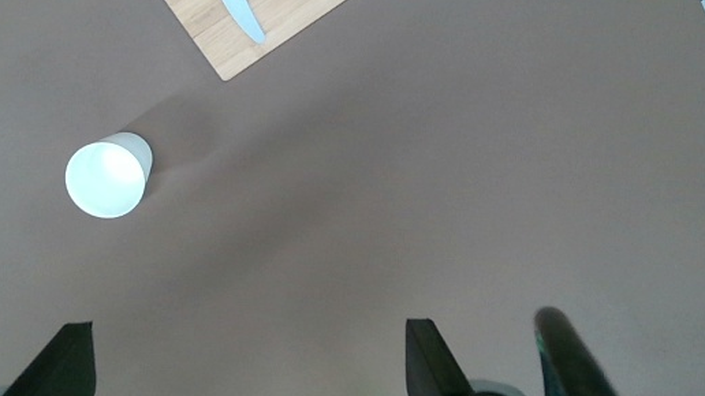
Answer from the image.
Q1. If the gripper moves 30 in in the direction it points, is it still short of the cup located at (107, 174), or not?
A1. No

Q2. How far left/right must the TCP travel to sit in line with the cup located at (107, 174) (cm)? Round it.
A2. 16 left

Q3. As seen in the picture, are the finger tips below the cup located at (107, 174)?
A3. Yes

